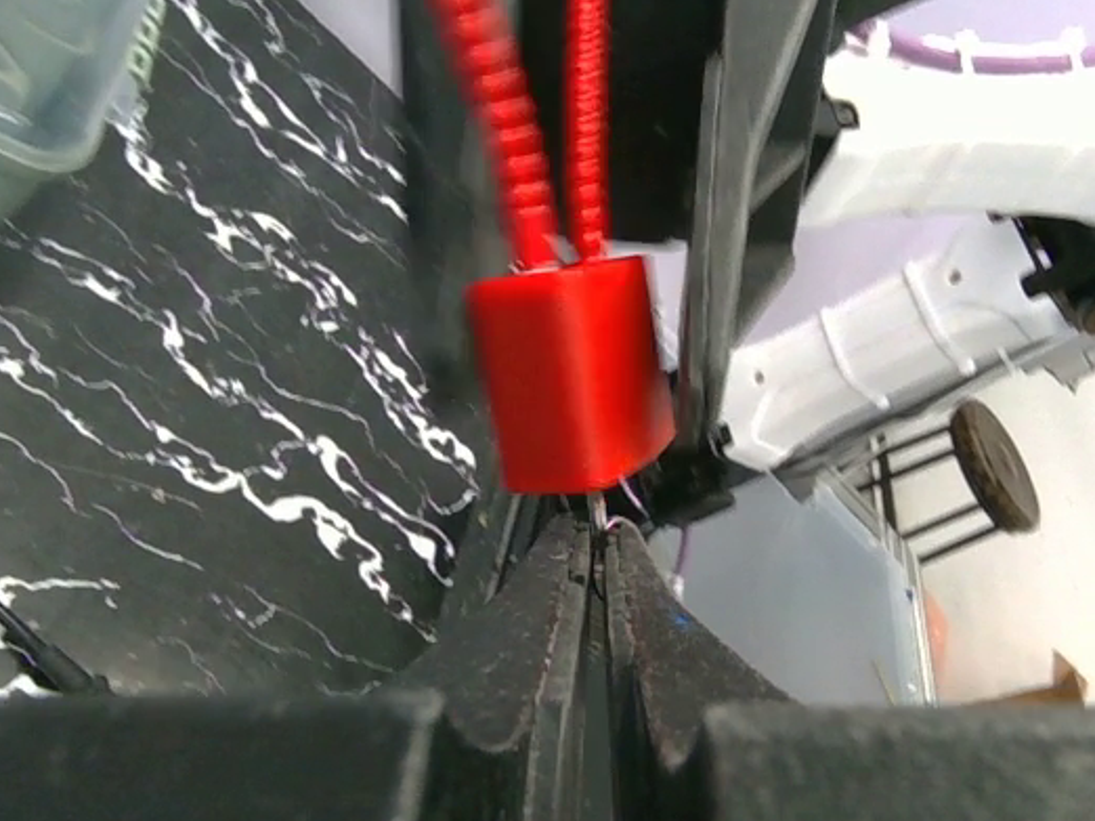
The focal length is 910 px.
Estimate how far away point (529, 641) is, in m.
0.092
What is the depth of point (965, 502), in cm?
248.0
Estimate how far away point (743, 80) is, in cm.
14.0
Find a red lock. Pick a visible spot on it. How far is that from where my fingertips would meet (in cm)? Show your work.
Where the fingertips would meet: pixel (593, 537), depth ≈ 14.9 cm
Red lock: pixel (561, 320), depth ≈ 12.0 cm
Ahead = object depth − fingertip depth = 12.0 − 14.9 = -2.9 cm
Right of the fingertips ≈ -0.4 cm
Down from the fingertips ≈ -3.2 cm
Straight-line distance = √(ahead² + right² + down²) = √((-2.9)² + (-0.4)² + (-3.2)²) = 4.3 cm
